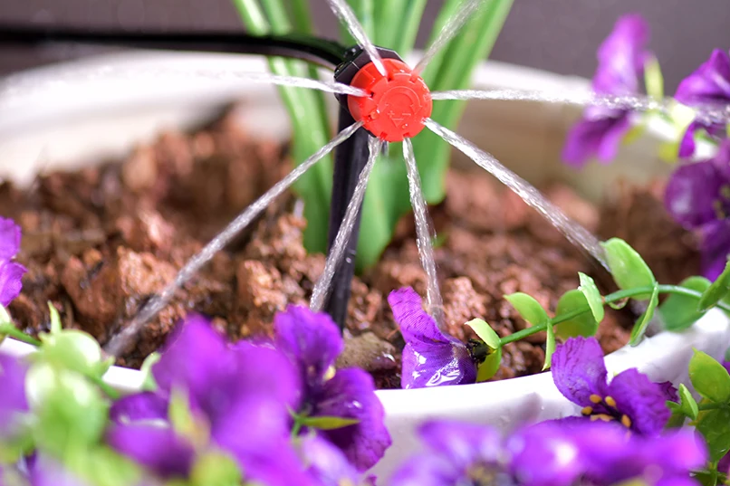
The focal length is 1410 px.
Check whether the width of the red sprinkler nozzle at (390, 100) is under 40 millimeters. yes
From the camera's point of view, is the purple flower at (218, 406) or the red sprinkler nozzle at (390, 100) farther away? the red sprinkler nozzle
How long is the purple petal at (358, 407) please? 17 millimeters
